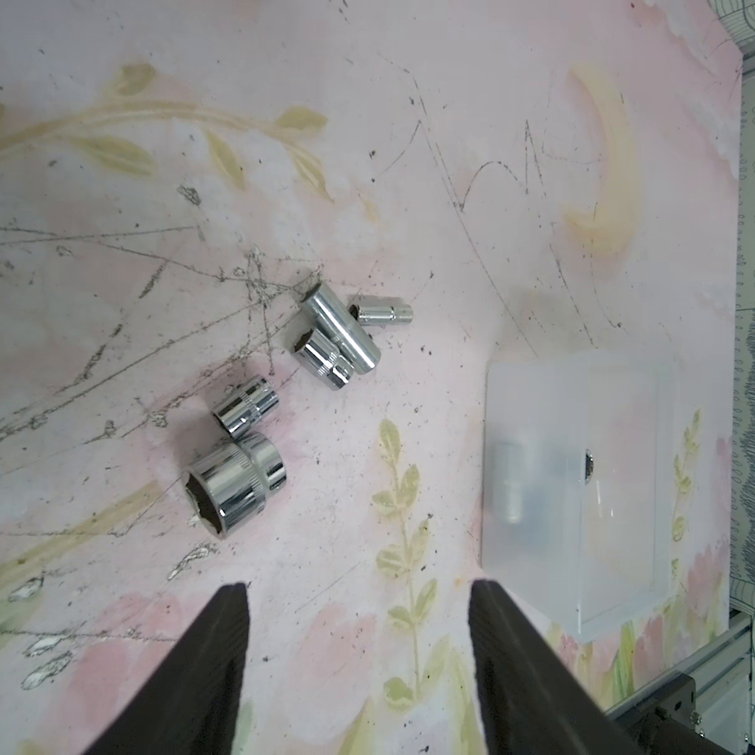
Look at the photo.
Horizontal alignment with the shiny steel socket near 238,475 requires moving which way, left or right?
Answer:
Left, as far as I can tell.
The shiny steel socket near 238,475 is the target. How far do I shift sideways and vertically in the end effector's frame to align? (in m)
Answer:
You'd move 0.046 metres left and 0.021 metres down.
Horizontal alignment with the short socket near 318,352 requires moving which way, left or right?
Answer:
Left, as far as I can tell.
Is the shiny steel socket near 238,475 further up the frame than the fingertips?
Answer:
Yes.
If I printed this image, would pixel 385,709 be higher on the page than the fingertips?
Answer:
No.
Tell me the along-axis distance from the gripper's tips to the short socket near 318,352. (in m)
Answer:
Roughly 0.119 metres.
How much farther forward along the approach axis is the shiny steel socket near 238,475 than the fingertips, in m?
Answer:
Around 0.066 metres forward.
